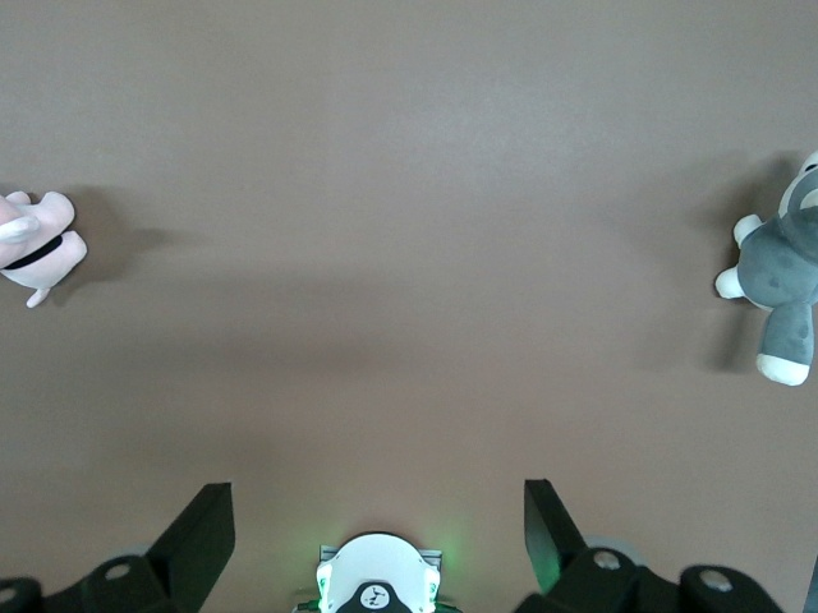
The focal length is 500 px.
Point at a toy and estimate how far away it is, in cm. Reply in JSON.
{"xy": [38, 254], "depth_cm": 57.9}
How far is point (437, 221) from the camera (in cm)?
63.5
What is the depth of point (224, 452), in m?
0.712
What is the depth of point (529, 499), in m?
0.140
